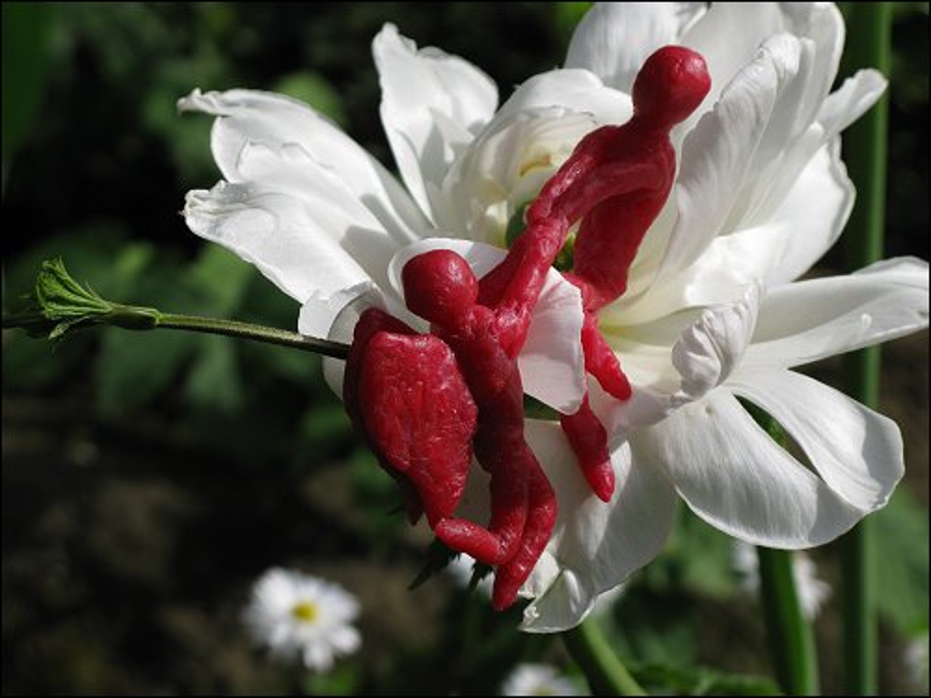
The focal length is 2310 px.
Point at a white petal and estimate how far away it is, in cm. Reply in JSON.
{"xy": [311, 142], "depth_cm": 32.7}
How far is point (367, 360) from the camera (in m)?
0.263
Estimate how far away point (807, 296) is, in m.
0.310
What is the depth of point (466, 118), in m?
0.348
